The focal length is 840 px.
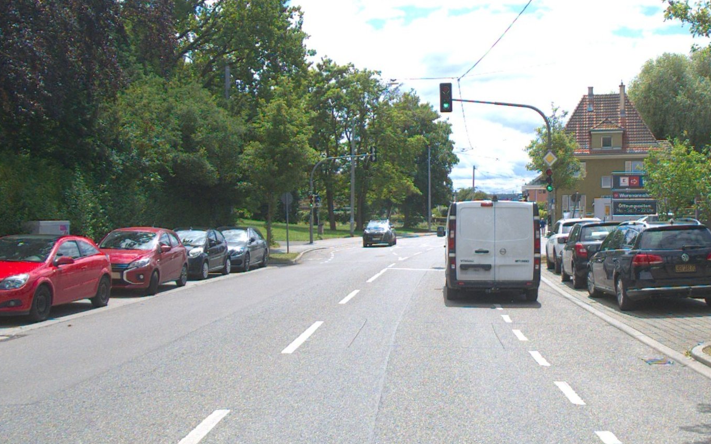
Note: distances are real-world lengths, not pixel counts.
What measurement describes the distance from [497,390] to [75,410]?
3.68 meters

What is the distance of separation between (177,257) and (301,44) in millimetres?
27463

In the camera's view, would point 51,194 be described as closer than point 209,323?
No

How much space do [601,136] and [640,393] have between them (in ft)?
224

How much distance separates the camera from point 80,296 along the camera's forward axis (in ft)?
53.1

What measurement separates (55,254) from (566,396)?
35.6ft

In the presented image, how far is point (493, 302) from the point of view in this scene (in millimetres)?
16342

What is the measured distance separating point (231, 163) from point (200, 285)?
43.1 feet

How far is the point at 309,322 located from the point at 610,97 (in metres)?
69.1

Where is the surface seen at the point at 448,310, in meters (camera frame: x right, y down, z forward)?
(1.64, 1.50, 14.76)

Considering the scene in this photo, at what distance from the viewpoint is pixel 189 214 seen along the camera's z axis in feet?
115

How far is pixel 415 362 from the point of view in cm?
928

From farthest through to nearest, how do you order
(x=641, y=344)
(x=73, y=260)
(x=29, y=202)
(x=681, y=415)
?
(x=29, y=202), (x=73, y=260), (x=641, y=344), (x=681, y=415)

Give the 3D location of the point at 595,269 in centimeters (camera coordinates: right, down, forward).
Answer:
(490, 93, 1694)

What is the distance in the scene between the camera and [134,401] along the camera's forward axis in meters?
7.31

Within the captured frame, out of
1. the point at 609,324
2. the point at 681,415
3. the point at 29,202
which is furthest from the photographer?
the point at 29,202

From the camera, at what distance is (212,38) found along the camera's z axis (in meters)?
49.2

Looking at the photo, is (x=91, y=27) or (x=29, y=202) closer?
(x=29, y=202)

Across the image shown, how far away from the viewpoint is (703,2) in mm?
8361

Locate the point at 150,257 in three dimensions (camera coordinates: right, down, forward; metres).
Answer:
(-4.75, 0.78, 20.00)

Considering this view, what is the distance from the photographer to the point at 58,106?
2856 centimetres

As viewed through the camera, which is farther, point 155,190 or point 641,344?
point 155,190

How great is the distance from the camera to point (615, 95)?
7629cm
